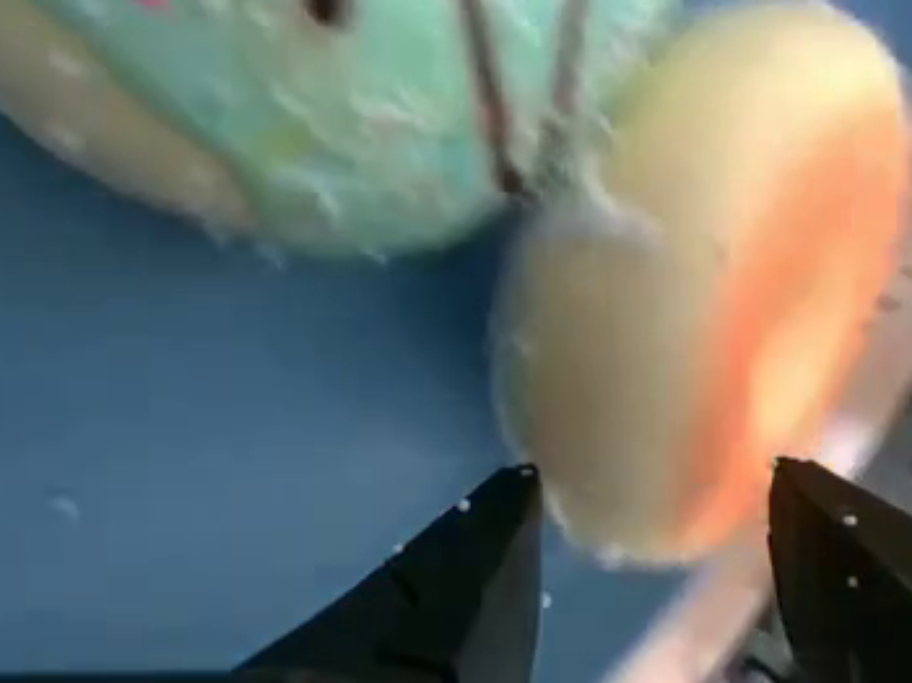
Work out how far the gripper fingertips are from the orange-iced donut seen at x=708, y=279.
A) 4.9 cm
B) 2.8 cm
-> B) 2.8 cm
